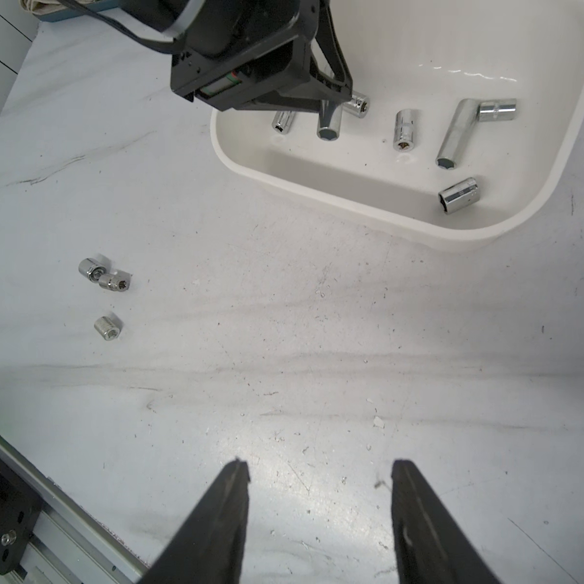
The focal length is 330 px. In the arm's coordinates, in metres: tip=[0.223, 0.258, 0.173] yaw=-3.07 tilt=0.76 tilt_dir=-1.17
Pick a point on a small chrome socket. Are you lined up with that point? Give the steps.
Small chrome socket: pixel (463, 193)
Spot straight below the gripper: (384, 419)
Offset right in the picture ≈ 0.065 m
Offset up in the picture ≈ 0.151 m
Picture right, in the arm's axes = (cos(yaw), sin(yaw)) = (cos(-3.07), sin(-3.07)) = (-0.997, -0.072)
Picture up, in the arm's axes = (-sin(yaw), cos(yaw)) = (0.072, -0.997)
Move = offset right * picture right + offset up * picture up = 0.065 * (-0.997, -0.072) + 0.151 * (0.072, -0.997) = (-0.054, -0.155) m
New position = tip + move = (0.223, 0.258) + (-0.054, -0.155) = (0.169, 0.103) m
Length of the move = sqrt((-0.054)^2 + (-0.155)^2) = 0.164 m
Lined up (within 0.02 m)? 0.164 >= 0.02, so no
